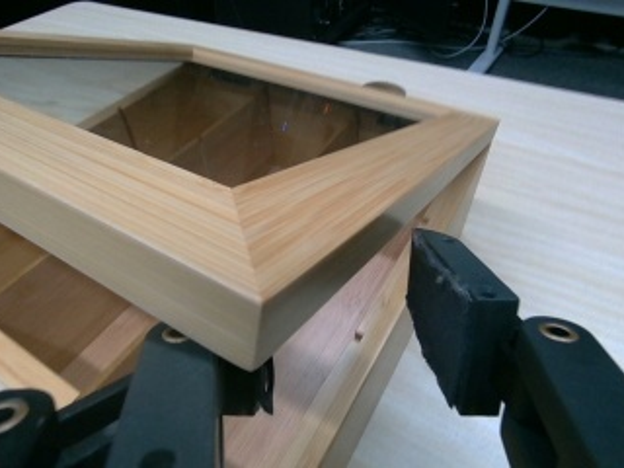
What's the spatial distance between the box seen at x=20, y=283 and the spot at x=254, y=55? About 39.7 cm.
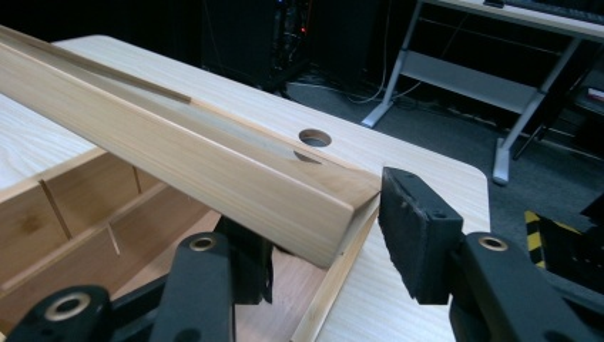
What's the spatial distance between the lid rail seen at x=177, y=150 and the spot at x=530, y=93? About 206.9 cm.
